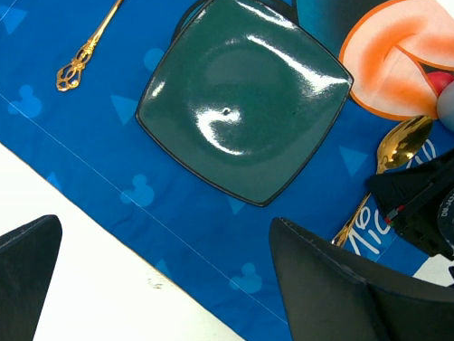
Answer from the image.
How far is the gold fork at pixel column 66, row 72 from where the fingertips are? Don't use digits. twenty-nine centimetres
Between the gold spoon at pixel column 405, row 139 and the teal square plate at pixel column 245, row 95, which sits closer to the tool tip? the teal square plate
